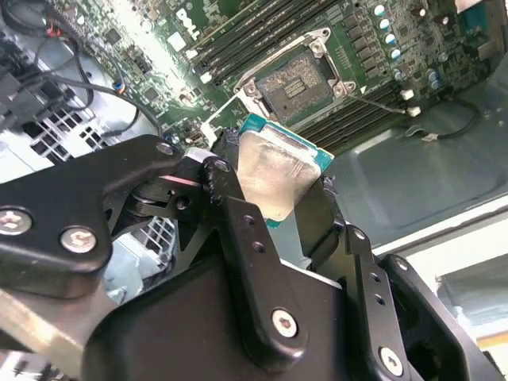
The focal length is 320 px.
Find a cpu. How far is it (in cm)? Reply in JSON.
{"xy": [274, 170], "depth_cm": 14.6}
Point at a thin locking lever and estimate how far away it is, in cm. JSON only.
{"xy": [390, 108], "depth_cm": 31.1}
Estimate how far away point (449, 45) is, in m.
0.280
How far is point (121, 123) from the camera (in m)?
0.344
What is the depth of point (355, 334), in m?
0.073
